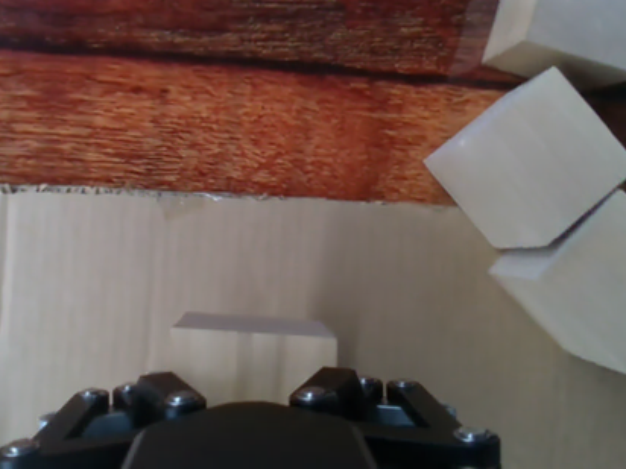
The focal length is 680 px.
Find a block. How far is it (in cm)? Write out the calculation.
Position in the image: (534, 163)
Edges: (469, 216), (594, 112)
Span in pixels = sqrt((594 - 469)**2 + (216 - 112)**2) = 163 px
Physical span ~ 7.9 cm
Depth = focal length * physical span / span in pixels = 680 * 7.9 / 163 = 33.0 cm
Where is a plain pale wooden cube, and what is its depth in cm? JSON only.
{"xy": [608, 287], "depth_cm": 31.6}
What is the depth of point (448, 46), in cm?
38.1
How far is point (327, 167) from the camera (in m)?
0.378
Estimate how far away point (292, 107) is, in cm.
37.8
